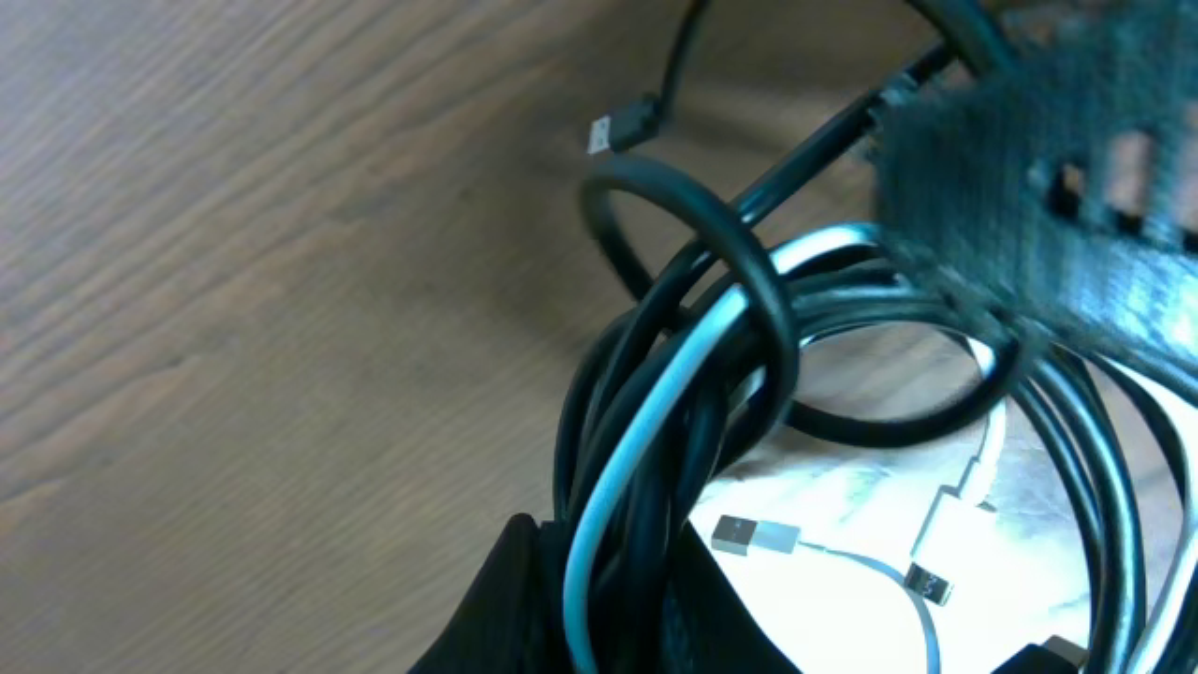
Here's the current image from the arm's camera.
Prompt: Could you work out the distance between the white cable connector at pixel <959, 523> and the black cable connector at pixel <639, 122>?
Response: 6.9 inches

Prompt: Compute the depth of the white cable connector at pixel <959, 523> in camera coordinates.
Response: 7.9 inches

